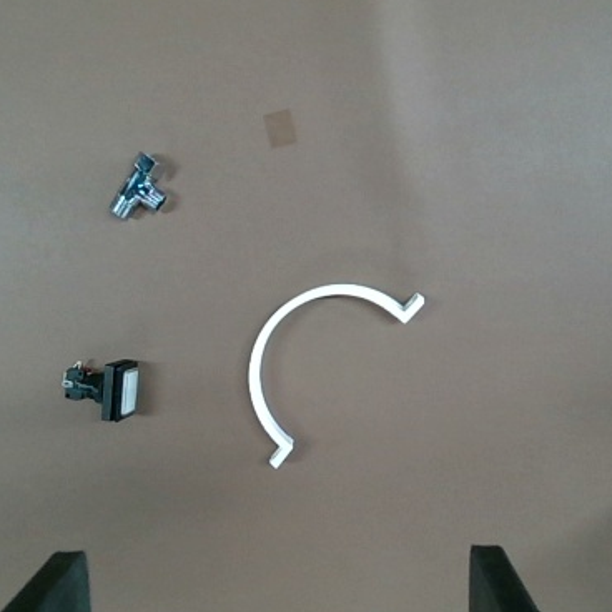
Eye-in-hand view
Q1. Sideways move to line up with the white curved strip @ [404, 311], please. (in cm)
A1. Compared with the fingertips, the white curved strip @ [404, 311] sits off to the side by 8.1 centimetres right.

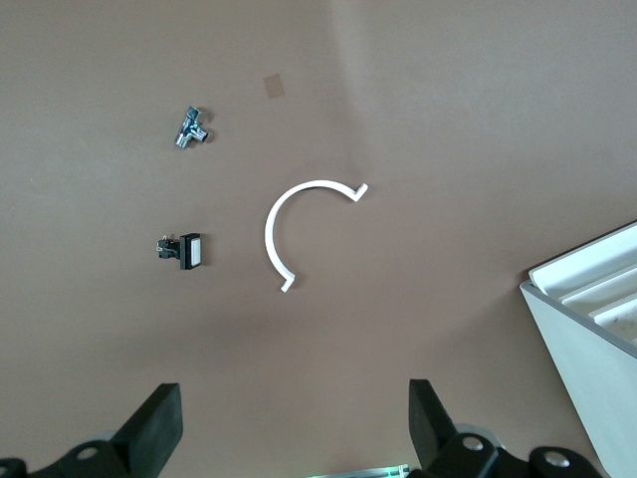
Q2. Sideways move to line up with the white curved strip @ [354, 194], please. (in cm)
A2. Compared with the fingertips, the white curved strip @ [354, 194] sits off to the side by 5.7 centimetres right.

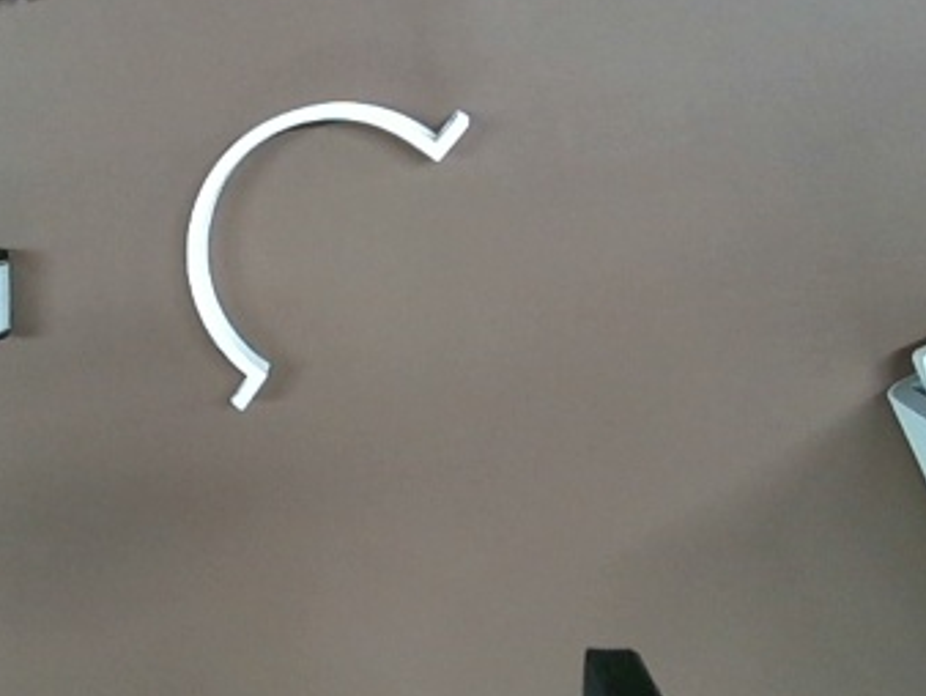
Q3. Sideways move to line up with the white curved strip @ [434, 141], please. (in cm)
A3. Compared with the fingertips, the white curved strip @ [434, 141] sits off to the side by 5.7 centimetres right.

